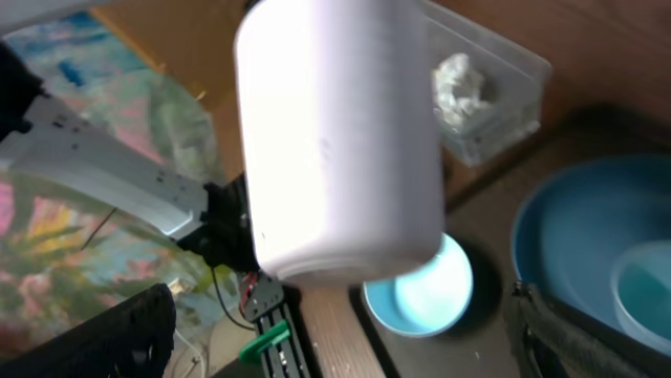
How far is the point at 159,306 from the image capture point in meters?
0.088

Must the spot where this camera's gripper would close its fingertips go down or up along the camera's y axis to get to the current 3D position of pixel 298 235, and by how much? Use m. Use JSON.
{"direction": "up", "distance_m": 0.021}

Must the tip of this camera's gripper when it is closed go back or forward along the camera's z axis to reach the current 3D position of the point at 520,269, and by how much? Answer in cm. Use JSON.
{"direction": "forward", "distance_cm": 23.3}

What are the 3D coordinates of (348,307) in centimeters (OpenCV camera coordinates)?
(2.1, 15.7, 44.5)

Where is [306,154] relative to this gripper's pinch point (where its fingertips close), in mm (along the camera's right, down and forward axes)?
(-7, -44, 3)

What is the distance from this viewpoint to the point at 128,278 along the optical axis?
127.5cm

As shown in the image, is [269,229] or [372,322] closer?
[269,229]

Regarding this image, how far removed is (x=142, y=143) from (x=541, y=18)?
97.1 cm

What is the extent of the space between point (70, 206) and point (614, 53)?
1.316 meters

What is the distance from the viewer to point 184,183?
1.375 ft

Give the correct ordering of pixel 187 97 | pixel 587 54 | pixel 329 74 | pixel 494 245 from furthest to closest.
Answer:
pixel 187 97, pixel 587 54, pixel 494 245, pixel 329 74

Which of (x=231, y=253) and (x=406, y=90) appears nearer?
(x=406, y=90)

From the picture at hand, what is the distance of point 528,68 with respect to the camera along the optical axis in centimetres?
40.5

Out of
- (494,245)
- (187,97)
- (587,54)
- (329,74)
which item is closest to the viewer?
(329,74)

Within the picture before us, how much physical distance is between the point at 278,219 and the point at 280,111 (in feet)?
0.107

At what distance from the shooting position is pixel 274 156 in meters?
0.103

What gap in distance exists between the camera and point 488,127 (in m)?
0.400

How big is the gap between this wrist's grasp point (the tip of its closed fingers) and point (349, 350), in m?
0.362

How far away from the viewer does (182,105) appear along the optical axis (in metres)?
0.925

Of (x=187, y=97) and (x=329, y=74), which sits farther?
(x=187, y=97)

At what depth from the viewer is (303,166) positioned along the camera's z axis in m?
0.098

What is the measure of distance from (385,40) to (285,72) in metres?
0.032

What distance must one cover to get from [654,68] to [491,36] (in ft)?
0.645

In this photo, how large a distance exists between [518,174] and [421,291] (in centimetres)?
18.9

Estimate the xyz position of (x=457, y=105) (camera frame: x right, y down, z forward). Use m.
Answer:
(0.170, -0.111, 0.460)

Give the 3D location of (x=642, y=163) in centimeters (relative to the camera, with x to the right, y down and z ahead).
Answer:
(30.0, -2.3, 32.6)

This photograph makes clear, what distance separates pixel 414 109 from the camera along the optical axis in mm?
108
